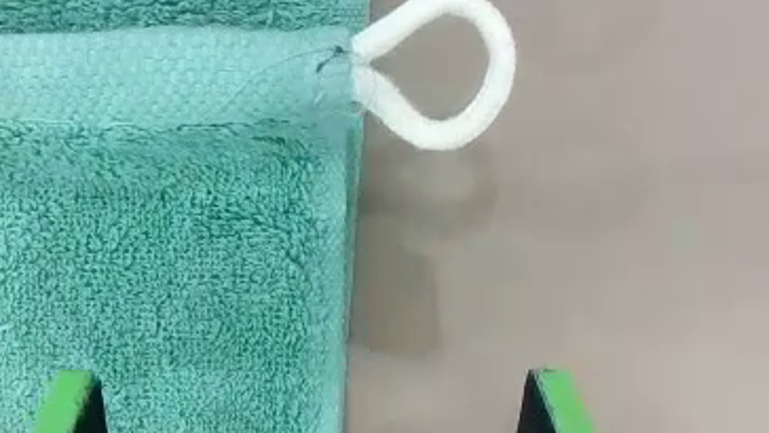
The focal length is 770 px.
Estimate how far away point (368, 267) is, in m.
0.170
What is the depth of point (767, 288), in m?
0.171
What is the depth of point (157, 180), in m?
0.163
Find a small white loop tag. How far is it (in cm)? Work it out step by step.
Position in the image: (383, 98)
Endpoints: (383, 120), (495, 8)
Span in pixels = sqrt((495 - 383)^2 + (120 - 8)^2) = 158 px
Actual span: about 3.5 cm
Depth = focal length * actual span / span in pixels = 770 * 3.5 / 158 = 17.1 cm
